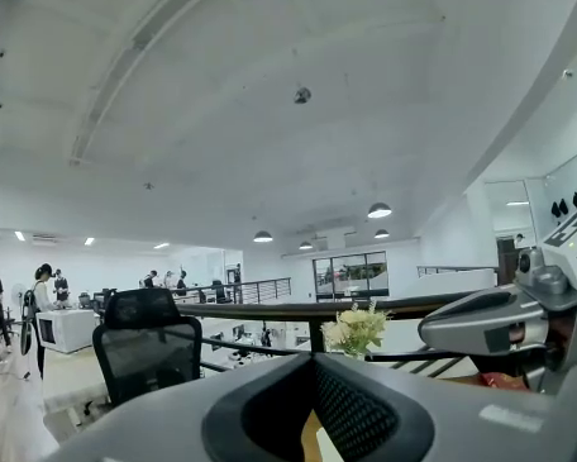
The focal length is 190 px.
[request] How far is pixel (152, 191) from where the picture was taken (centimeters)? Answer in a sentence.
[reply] The distance between the lens and pixel (152, 191) is 345.2 centimeters.
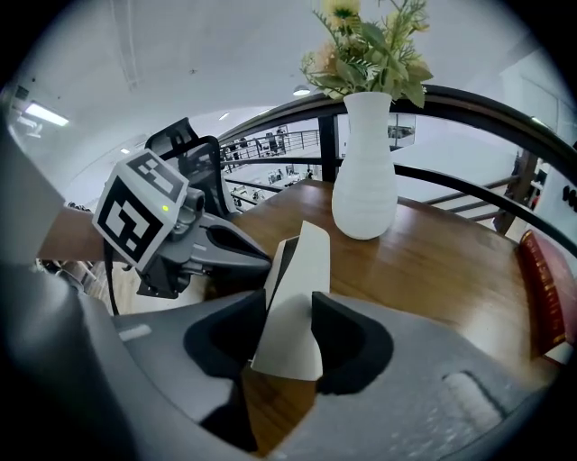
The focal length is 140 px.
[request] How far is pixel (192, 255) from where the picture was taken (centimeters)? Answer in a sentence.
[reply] The distance between the lens and pixel (192, 255) is 11.3 centimeters.
